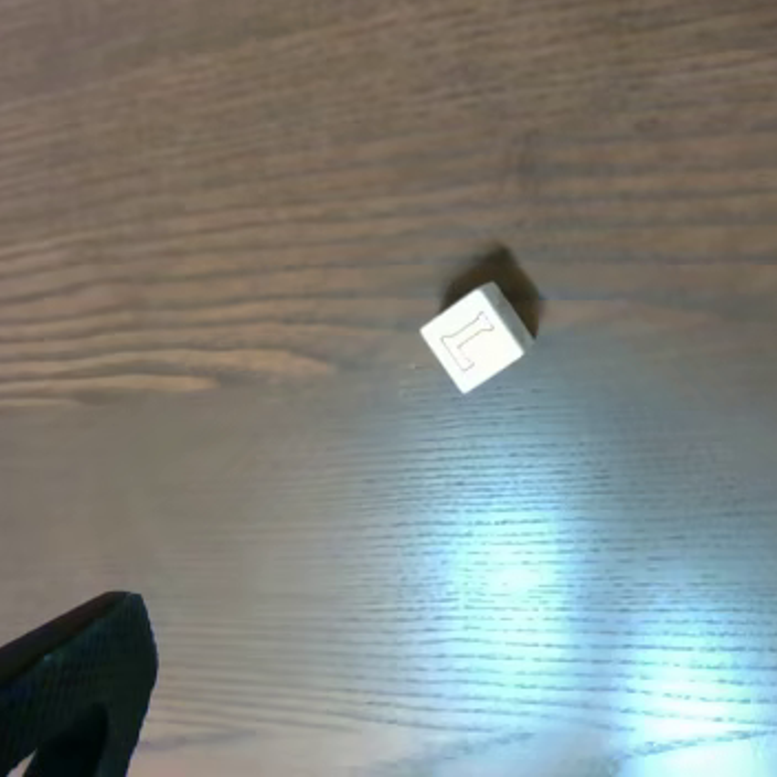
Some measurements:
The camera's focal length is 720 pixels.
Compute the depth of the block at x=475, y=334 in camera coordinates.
27.0cm
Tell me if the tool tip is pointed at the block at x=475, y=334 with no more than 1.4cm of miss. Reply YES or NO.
NO
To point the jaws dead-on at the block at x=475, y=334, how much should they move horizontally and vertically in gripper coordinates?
0.1cm to the right, then 3.1cm down
